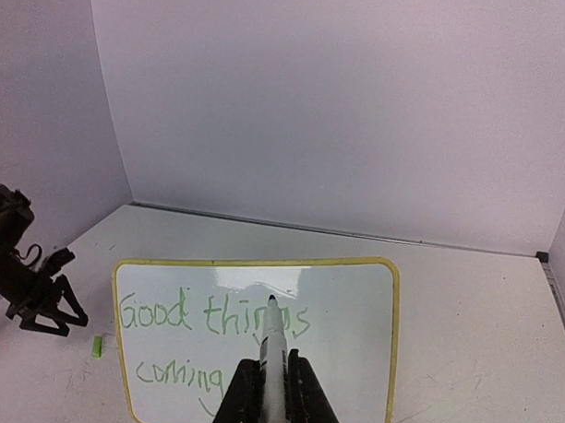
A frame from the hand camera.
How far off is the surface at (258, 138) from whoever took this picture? Around 68.0 cm.
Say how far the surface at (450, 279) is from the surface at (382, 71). It comes to 39.4 cm.
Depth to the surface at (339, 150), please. 62.5 cm, roughly.
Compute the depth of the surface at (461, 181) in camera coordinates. I'd say 55.7 cm.
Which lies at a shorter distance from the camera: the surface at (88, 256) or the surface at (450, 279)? The surface at (450, 279), it seems.
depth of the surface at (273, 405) Estimated at 7.6 cm.
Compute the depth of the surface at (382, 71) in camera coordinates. Estimated at 51.8 cm.
